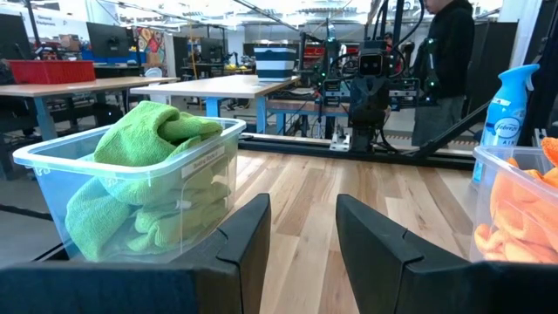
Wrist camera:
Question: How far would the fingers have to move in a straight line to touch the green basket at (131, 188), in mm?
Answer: 227

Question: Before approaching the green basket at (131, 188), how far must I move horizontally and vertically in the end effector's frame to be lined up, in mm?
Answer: left by 157, down by 65

